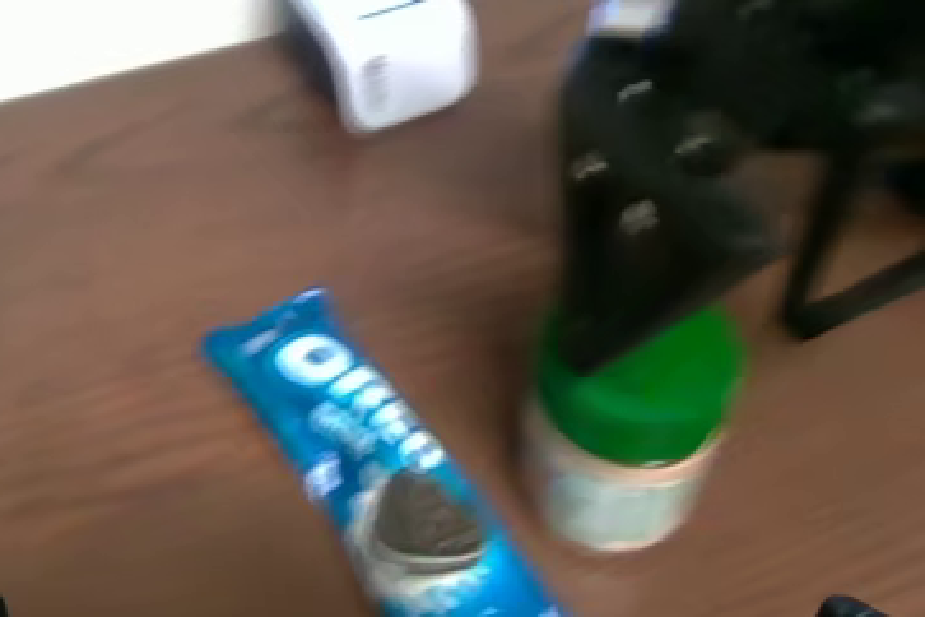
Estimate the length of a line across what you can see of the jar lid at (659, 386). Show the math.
True size: about 6.1 cm
Edge pixels: (542, 396), (737, 381)
Apparent size = sqrt((737 - 542)^2 + (396 - 381)^2) = 196 px
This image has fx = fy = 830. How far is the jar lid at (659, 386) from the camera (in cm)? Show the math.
Distance = focal length * true size / apparent size = 830 * 6.1 / 196 = 25.8 cm
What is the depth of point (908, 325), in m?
0.389
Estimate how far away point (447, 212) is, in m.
0.454
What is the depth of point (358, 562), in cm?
29.6
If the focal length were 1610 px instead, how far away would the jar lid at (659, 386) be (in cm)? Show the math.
Distance = focal length * true size / apparent size = 1610 * 6.1 / 196 = 50.1 cm
